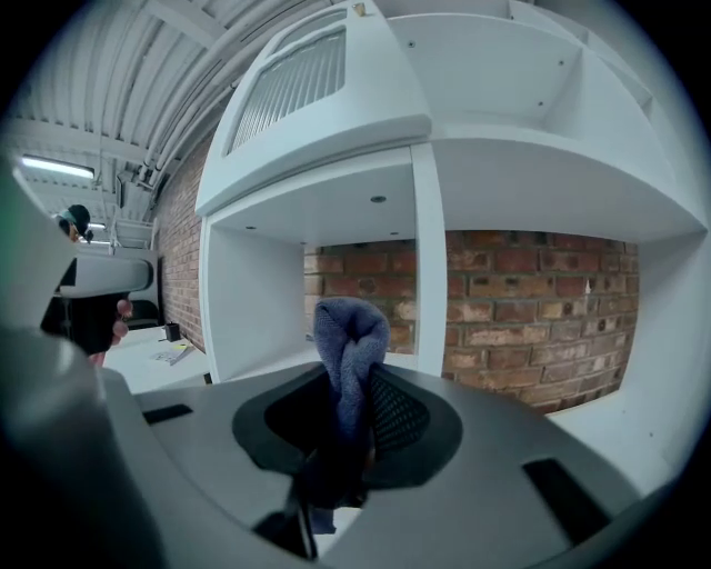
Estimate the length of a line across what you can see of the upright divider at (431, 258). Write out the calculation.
Physical span ≈ 1.7 cm
Edges: (416, 259), (445, 258)
Span in pixels = √((445 − 416)² + (259 − 258)²) = 29 px
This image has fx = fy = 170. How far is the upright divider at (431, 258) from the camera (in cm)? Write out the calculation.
Depth = focal length × physical span / span in pixels = 170 × 1.7 / 29 = 10.0 cm
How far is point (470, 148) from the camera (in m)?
0.09
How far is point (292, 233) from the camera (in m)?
0.27
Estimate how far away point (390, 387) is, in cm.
8.1
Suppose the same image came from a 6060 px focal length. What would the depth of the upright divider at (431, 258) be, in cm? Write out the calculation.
Depth = focal length × physical span / span in pixels = 6060 × 1.7 / 29 = 355.2 cm
